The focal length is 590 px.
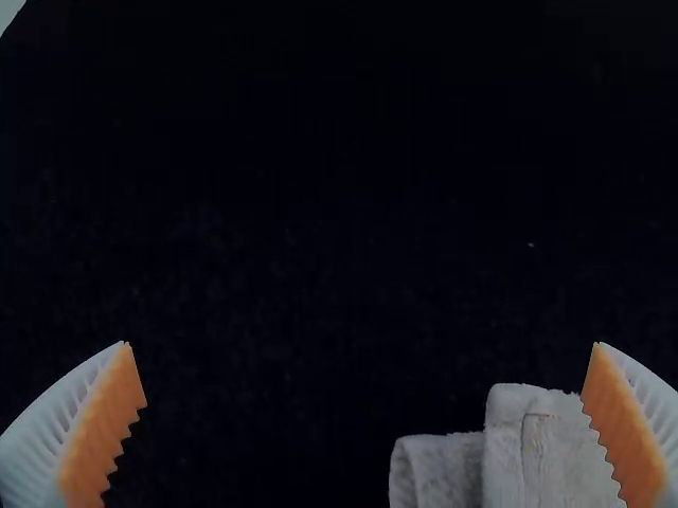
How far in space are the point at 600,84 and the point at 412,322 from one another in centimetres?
23.1

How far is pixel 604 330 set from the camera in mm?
248

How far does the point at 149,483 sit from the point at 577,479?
0.474ft

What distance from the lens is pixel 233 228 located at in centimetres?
23.8

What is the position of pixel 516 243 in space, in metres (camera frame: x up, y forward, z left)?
(0.009, 0.262, -0.068)

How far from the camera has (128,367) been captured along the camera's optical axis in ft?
0.347

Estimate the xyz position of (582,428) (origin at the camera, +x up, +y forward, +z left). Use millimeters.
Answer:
(-51, 164, -66)

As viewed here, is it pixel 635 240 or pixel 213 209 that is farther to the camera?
pixel 635 240

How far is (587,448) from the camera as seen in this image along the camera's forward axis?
0.163 metres

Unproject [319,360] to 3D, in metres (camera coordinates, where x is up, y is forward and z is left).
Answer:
(-0.036, 0.216, 0.019)

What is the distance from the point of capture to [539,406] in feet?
0.534

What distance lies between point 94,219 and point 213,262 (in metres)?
0.059

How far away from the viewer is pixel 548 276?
25.7 centimetres

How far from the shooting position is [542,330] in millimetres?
242

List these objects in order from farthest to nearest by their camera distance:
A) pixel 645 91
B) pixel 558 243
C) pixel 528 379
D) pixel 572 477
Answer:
pixel 645 91
pixel 558 243
pixel 528 379
pixel 572 477

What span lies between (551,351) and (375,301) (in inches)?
3.10

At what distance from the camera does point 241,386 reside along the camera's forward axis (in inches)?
8.07

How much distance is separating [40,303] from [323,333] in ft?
0.391

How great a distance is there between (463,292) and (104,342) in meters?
0.149

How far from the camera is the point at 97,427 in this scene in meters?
0.090

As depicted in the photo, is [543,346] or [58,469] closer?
[58,469]

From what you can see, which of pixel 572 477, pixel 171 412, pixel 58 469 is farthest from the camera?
pixel 171 412

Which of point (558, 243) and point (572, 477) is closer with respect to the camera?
point (572, 477)
